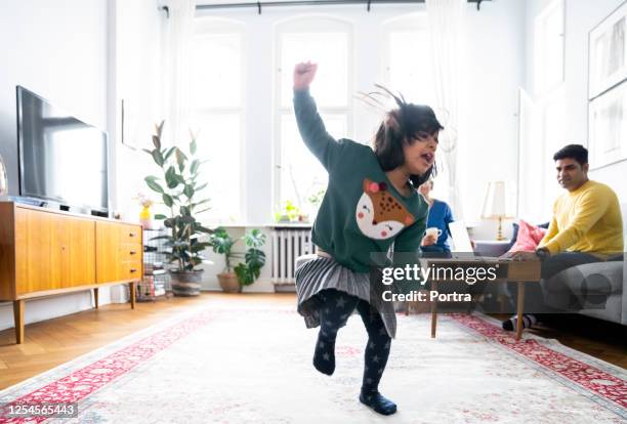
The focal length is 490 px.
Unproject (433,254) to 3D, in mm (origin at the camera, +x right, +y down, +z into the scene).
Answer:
(832, 294, 3373)

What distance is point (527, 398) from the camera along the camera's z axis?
64.0 inches

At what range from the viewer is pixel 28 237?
2.63 m

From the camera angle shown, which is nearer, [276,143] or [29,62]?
[29,62]

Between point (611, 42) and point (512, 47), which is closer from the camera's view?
point (611, 42)

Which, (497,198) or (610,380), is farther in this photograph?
(497,198)

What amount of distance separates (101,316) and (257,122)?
2914 millimetres

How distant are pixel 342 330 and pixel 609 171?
2261mm

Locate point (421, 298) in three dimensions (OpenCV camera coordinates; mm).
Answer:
(786, 630, 3551)

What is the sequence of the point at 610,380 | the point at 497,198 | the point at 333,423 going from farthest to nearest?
the point at 497,198 → the point at 610,380 → the point at 333,423

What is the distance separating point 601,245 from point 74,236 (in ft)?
10.4

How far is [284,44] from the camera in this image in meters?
5.79

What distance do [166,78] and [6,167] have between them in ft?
9.47

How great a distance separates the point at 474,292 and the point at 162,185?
353 cm

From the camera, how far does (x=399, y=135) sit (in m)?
1.40

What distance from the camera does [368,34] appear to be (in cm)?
559

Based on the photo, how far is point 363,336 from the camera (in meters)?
2.76

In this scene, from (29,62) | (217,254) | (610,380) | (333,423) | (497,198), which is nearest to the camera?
(333,423)

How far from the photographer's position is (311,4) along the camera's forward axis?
559 centimetres

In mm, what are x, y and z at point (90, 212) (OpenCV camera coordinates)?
(-1773, 4, 3885)

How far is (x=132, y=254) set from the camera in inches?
159

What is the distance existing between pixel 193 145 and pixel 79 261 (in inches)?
88.1

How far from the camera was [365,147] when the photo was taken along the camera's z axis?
1.44 metres
